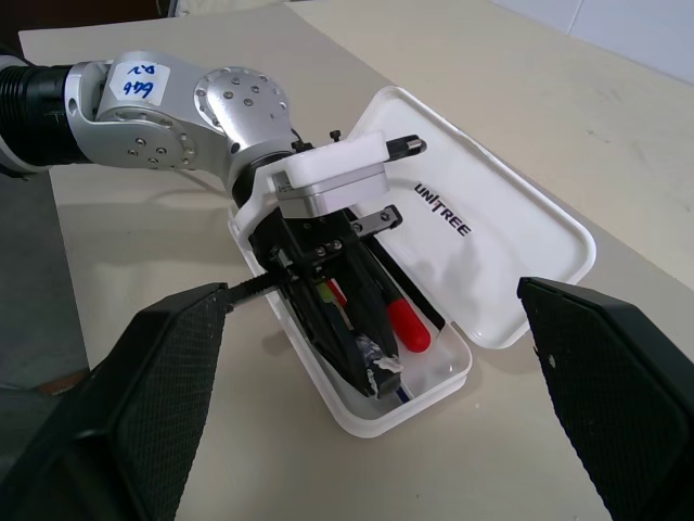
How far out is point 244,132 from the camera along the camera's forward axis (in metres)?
0.229

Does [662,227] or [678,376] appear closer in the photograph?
[678,376]

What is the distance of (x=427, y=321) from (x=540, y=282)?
182 millimetres

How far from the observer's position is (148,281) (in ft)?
0.979

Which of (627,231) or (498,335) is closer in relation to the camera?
(498,335)

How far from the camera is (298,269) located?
205 mm

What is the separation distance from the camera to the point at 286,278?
21.3 centimetres

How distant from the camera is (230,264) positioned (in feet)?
1.012

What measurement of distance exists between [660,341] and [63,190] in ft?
1.317

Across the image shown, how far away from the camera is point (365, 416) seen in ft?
0.806

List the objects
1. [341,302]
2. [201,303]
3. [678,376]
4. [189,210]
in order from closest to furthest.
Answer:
[678,376] < [201,303] < [341,302] < [189,210]

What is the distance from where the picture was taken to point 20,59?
251mm

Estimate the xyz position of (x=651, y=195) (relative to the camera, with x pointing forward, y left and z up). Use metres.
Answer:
(0.407, -0.298, 0.061)

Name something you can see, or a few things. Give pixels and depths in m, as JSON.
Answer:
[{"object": "lime-green stubby highlighter", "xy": [323, 290], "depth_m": 0.212}]

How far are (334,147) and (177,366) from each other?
4.54 inches

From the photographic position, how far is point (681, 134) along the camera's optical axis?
0.484m

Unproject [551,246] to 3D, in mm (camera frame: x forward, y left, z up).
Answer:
(233, -115, 7)

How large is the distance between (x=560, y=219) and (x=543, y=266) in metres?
0.026
